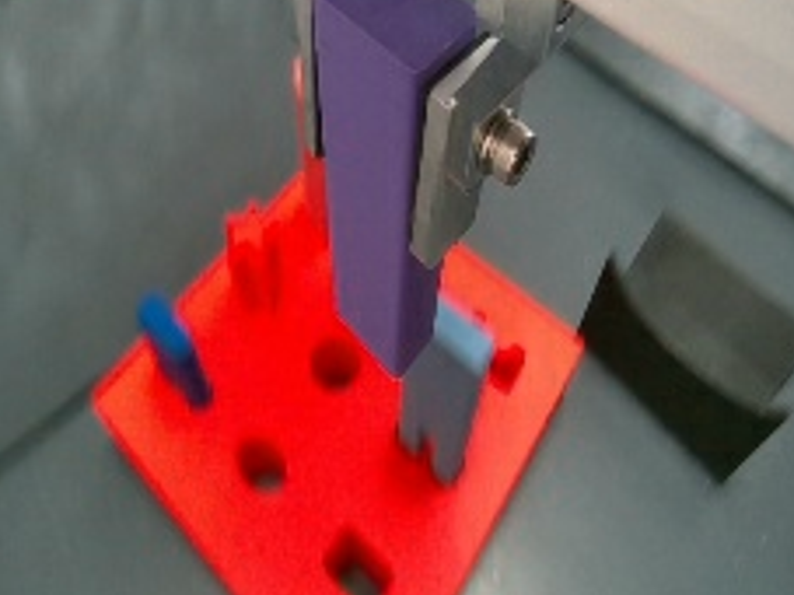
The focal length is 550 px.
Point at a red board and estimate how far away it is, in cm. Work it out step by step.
Location: (295, 484)
Endpoints: (183, 298), (480, 549)
Apparent size = √((480 - 183)² + (549 - 298)²) = 389 px
True size ≈ 23.0 cm
Depth = focal length × true size / apparent size = 550 × 23.0 / 389 = 32.5 cm
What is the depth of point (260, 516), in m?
0.314
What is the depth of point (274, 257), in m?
0.361
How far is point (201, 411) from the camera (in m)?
0.346
